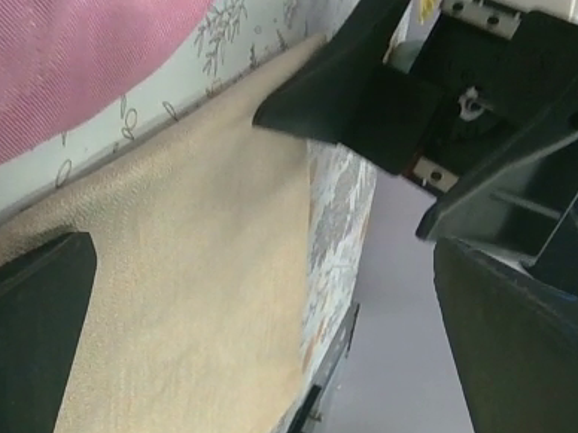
The spot at (63, 2) appears at a camera distance of 8.6 cm.
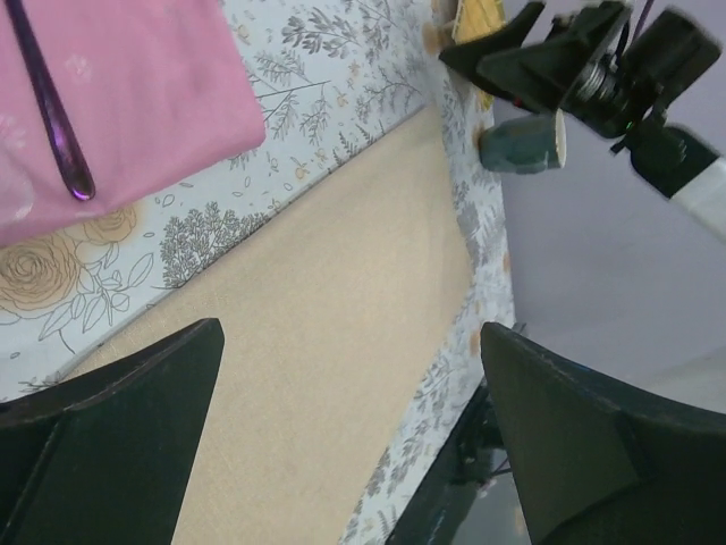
The spot at (218, 98) appears at a camera distance of 23.9 cm.
